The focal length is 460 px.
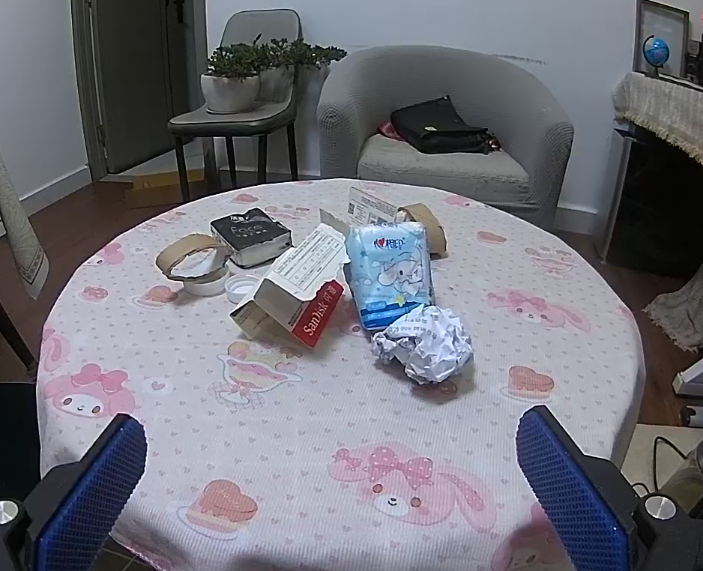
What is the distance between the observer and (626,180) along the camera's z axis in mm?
1354

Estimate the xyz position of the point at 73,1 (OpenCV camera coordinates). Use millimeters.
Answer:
(-1463, -1516, 1771)

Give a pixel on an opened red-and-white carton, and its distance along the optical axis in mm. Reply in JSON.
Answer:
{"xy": [293, 300], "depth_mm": 272}

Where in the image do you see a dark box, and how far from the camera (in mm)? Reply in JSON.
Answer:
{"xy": [252, 237], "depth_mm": 402}

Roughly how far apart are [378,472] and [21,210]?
0.819 m

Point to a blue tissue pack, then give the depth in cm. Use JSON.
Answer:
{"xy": [390, 270], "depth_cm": 31.1}

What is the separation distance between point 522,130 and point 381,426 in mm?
1220

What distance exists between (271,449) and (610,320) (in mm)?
274

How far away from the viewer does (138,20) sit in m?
2.221

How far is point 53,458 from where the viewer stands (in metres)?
0.220

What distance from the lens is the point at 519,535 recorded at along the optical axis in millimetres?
185

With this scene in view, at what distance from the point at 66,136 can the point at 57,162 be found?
0.157 metres

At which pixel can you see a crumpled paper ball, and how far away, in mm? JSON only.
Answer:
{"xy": [426, 342], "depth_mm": 258}

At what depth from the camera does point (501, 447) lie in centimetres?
22.7

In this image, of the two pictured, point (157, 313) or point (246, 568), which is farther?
point (157, 313)

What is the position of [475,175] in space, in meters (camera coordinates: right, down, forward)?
(0.337, -0.295, 1.191)

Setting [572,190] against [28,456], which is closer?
[28,456]

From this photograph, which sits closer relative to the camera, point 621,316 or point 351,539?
point 351,539

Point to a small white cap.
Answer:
(242,288)

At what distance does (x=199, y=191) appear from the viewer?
197.6cm

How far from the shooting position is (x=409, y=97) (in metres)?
1.542

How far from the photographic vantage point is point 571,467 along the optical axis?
0.085m

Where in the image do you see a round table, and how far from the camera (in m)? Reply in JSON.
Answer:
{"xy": [255, 420], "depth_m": 0.244}
